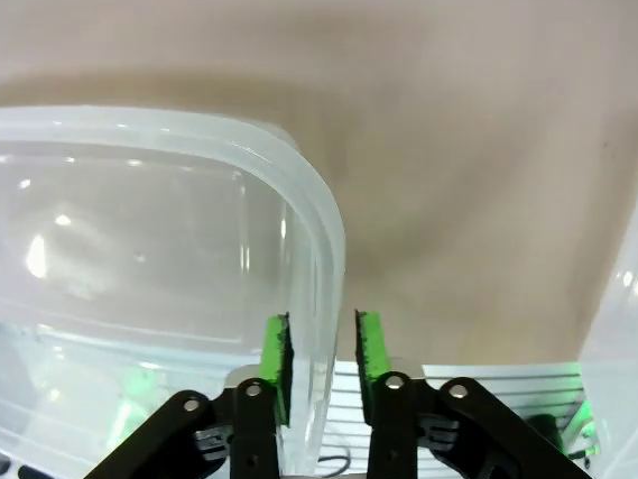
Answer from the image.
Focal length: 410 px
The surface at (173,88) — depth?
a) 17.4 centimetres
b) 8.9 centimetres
a
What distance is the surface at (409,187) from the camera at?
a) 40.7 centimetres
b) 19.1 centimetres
b
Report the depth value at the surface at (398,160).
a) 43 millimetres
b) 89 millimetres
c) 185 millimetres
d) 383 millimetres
c
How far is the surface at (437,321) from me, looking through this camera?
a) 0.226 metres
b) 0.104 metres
a
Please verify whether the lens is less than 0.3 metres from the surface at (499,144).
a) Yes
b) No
a
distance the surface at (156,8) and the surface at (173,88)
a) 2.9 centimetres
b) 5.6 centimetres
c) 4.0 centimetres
c
